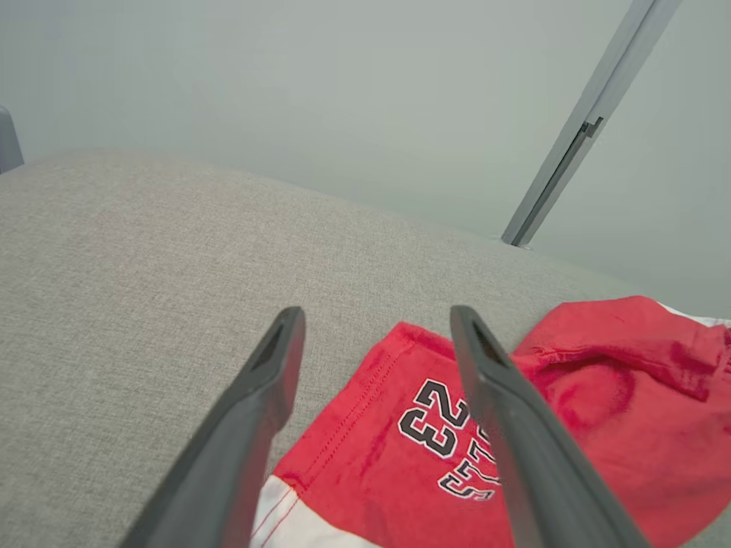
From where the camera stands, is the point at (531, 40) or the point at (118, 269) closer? The point at (118, 269).
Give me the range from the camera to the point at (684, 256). Approximately 75.3 cm.
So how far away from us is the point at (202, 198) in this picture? Approximately 35.8 cm.
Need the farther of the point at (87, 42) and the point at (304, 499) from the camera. The point at (87, 42).
